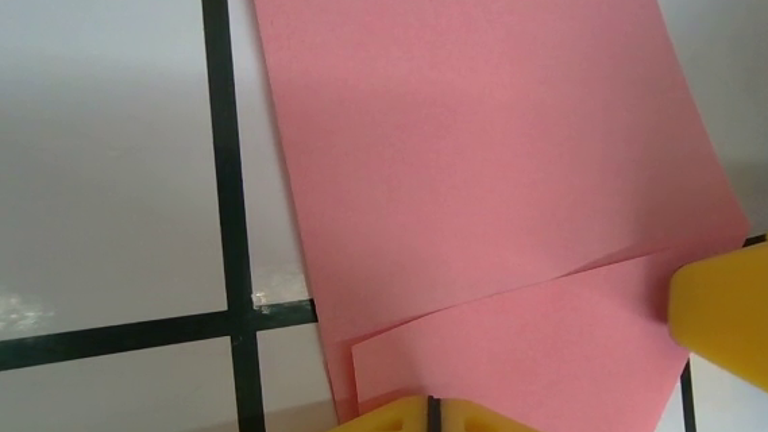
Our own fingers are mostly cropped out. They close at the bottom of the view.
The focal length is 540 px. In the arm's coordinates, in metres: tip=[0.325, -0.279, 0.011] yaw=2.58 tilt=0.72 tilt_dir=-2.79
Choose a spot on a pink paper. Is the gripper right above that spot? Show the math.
Pink paper: pixel (493, 134)
Spot straight below the gripper: (425, 421)
Offset right in the image ≈ 0.014 m
Offset up in the image ≈ 0.055 m
Image right, in the arm's axes = (cos(yaw), sin(yaw)) = (cos(2.58), sin(2.58)) = (-0.846, 0.533)
Image up, in the arm's axes = (-sin(yaw), cos(yaw)) = (-0.533, -0.846)
Move = offset right × image right + offset up × image up = 0.014 × (-0.846, 0.533) + 0.055 × (-0.533, -0.846) = (-0.041, -0.039) m
Goal = tip + move = (0.325, -0.279) + (-0.041, -0.039) = (0.284, -0.318) m
Distance to move = √((-0.041)² + (-0.039)²) = 0.057 m
Lined up (within 0.02 m)? 0.057 ≥ 0.02, so no
